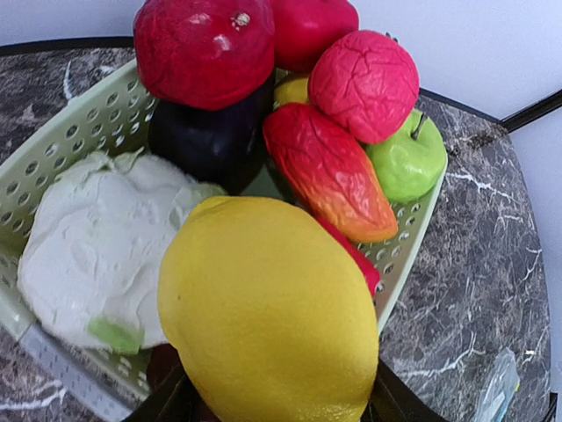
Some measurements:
(1) Along the viewing direction, how far away is the spot at pixel x=103, y=51 in inches? Leave out the unit.
Solution: 8.7
(2) When you look at this photo, can you tell me which of the two, the spot at pixel x=105, y=237 or the spot at pixel x=427, y=121, is positioned farther away from the camera that took it?
Solution: spot at pixel x=427, y=121
(3) Of the spot at pixel x=155, y=403 and the spot at pixel x=53, y=229, which is a longer way from the camera?
Solution: spot at pixel x=53, y=229
